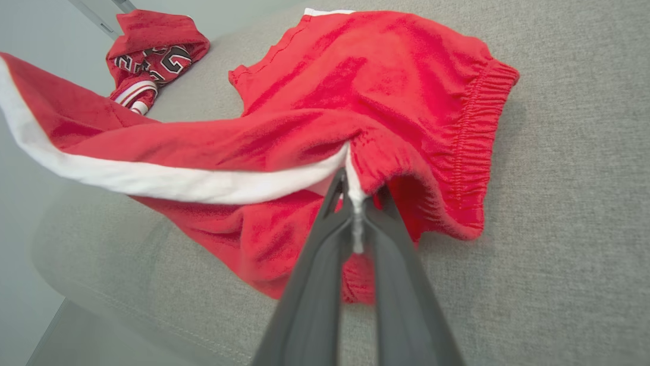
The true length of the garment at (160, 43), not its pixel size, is fourteen centimetres.
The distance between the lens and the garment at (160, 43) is forty-four centimetres.
